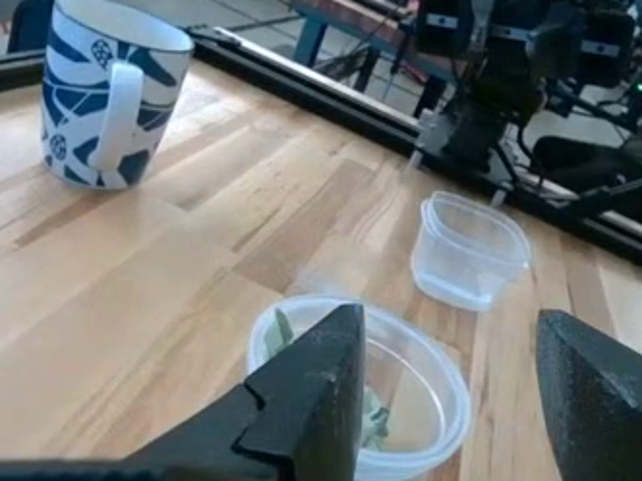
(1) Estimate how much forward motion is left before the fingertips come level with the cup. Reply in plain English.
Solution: Around 29.6 centimetres to go.
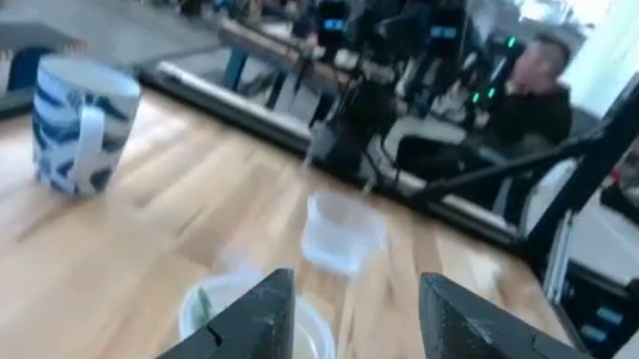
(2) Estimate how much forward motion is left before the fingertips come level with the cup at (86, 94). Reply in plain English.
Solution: Around 30.0 centimetres to go.
